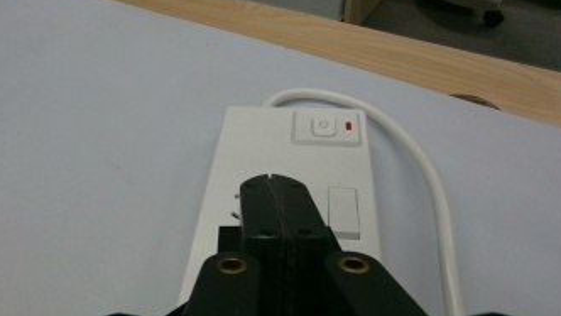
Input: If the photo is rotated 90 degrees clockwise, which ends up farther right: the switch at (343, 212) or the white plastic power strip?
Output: The white plastic power strip
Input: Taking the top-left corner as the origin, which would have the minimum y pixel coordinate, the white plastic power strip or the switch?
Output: The white plastic power strip
